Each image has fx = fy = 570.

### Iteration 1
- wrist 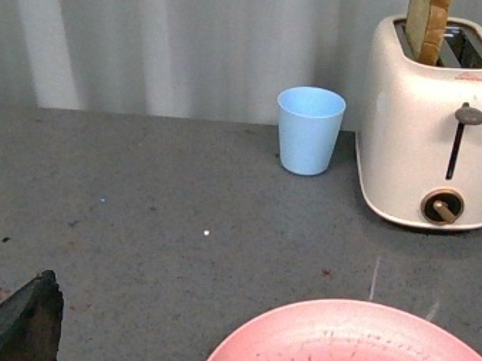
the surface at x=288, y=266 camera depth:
532 millimeters.
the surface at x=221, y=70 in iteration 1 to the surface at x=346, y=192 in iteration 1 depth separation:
110 millimeters.

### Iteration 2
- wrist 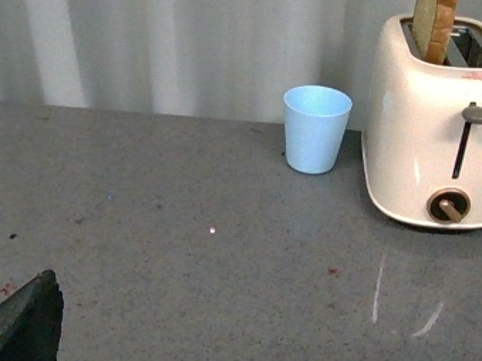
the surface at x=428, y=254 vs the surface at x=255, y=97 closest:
The surface at x=428, y=254.
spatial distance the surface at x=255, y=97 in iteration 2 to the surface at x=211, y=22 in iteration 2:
117 millimeters.
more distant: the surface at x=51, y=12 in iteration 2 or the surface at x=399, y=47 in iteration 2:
The surface at x=51, y=12 in iteration 2.
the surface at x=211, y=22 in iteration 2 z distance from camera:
715 millimeters.
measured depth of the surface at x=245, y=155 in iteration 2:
706 millimeters.
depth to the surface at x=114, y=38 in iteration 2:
745 millimeters.
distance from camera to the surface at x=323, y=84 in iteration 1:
753 millimeters.
